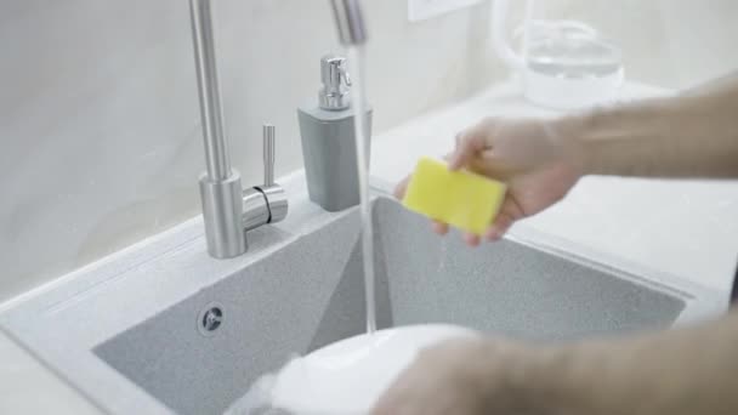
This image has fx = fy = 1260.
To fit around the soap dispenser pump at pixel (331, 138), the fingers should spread 0.08 m.
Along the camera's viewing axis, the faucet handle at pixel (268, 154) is 1.45 m out.
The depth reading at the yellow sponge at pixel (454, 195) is 1.33 m.
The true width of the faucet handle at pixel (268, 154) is 0.01 m.
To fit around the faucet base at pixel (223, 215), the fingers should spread 0.04 m.
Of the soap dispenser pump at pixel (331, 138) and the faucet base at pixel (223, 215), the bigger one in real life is the soap dispenser pump.
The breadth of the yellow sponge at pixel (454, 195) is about 0.06 m.
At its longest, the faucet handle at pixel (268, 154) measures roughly 0.07 m.
